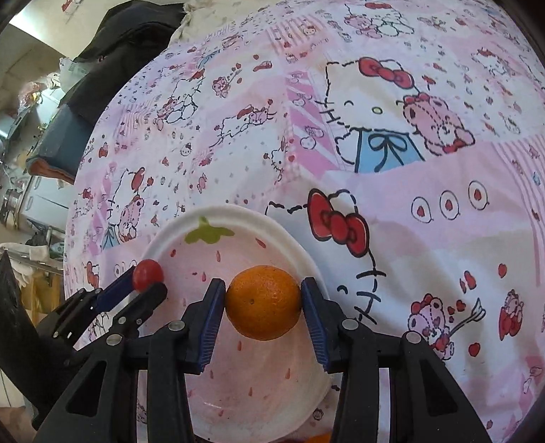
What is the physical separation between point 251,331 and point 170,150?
0.238 metres

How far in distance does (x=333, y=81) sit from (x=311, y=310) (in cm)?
19.3

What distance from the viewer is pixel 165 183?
0.225 meters

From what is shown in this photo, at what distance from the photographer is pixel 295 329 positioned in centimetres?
13.1

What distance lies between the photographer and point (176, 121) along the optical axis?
269 mm

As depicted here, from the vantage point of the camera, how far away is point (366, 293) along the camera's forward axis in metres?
0.114

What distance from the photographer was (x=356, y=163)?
135mm

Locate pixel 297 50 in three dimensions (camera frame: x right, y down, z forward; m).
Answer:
(0.034, -0.214, 0.211)

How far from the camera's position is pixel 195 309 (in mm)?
84

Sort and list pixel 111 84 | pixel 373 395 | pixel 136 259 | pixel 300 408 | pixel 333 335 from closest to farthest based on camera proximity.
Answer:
pixel 373 395
pixel 333 335
pixel 300 408
pixel 136 259
pixel 111 84

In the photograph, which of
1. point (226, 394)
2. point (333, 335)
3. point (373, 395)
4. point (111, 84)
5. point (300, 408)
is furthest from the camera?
point (111, 84)

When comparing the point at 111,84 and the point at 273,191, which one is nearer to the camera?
the point at 273,191

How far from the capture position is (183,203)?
0.649 ft

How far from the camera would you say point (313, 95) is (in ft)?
0.575

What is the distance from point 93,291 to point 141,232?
0.085 metres

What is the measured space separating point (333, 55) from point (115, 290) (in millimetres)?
314

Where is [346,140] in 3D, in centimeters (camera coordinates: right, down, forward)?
(5.4, -5.9, 14.6)

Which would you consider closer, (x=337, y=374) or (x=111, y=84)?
(x=337, y=374)

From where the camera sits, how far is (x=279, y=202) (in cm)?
15.0

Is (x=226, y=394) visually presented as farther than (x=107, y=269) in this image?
No

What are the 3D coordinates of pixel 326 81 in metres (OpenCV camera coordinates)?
(0.053, -0.133, 0.174)

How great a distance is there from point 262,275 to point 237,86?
9.50 inches

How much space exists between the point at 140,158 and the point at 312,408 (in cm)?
35.3
